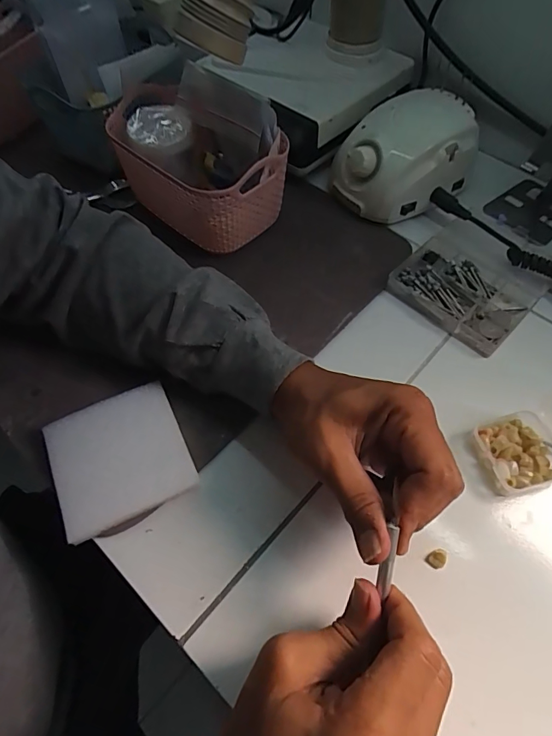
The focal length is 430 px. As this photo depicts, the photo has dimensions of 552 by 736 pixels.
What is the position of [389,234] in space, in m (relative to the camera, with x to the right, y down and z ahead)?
(0.121, -0.142, 0.457)

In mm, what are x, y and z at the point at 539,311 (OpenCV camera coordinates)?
(248, -53, 403)

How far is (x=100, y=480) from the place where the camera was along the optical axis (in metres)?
0.31

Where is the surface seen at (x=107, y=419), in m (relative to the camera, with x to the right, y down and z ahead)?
(-0.131, 0.040, 0.332)

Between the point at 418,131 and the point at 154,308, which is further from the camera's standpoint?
the point at 418,131

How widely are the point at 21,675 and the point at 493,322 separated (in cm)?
48.2

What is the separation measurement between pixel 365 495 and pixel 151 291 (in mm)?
211

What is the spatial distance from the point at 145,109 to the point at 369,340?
0.32 meters

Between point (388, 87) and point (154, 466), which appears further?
point (388, 87)

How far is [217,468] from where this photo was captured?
0.33 metres

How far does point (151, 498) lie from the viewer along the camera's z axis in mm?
303

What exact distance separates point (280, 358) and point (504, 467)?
0.18 m

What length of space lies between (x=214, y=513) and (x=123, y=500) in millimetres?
65

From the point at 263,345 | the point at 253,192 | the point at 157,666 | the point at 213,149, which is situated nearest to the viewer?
the point at 263,345

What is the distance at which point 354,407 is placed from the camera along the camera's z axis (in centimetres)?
26.2

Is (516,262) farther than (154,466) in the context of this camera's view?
Yes

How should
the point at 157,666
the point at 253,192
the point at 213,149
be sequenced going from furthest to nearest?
the point at 157,666, the point at 213,149, the point at 253,192

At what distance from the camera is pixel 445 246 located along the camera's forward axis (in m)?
0.44

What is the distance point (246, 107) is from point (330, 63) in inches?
7.45

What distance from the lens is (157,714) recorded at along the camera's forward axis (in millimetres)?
506

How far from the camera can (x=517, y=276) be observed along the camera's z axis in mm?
421

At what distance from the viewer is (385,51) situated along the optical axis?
503 millimetres

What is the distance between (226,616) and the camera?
0.28 meters
